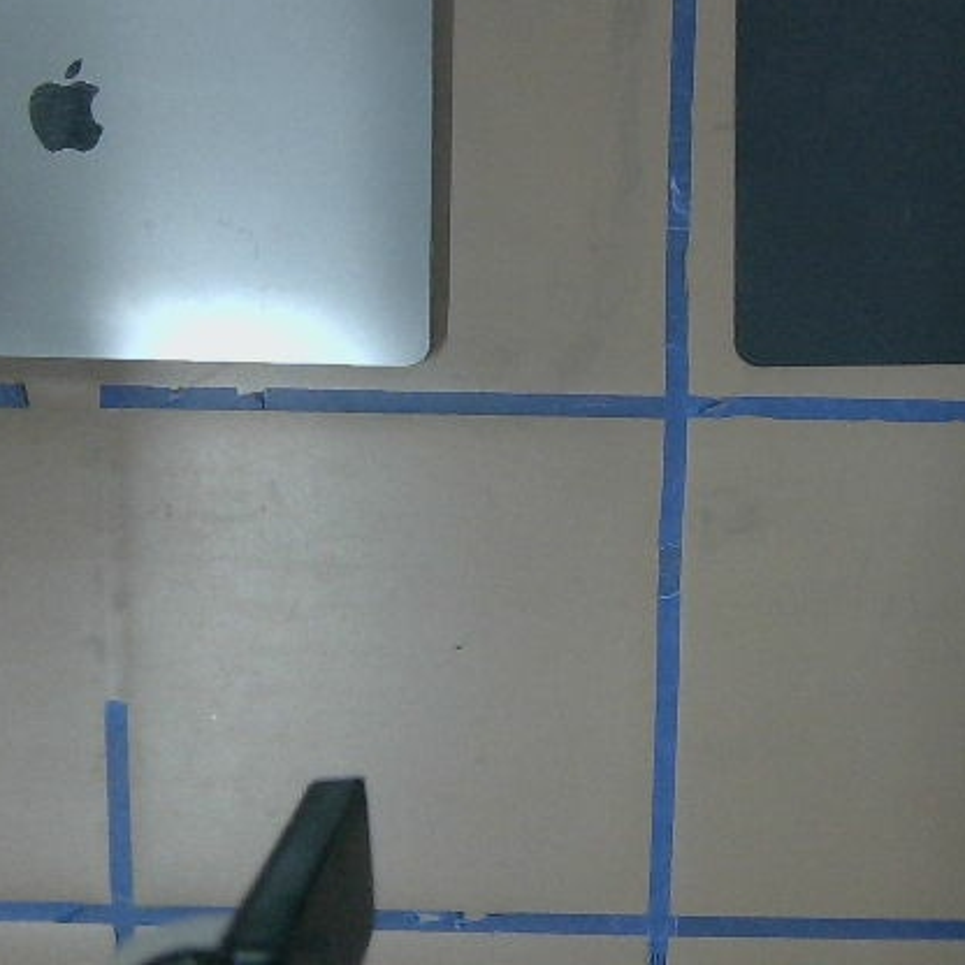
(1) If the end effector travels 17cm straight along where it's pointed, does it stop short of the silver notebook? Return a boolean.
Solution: True
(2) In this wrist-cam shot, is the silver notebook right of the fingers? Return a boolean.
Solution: False
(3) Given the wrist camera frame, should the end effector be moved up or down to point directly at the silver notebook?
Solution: Up
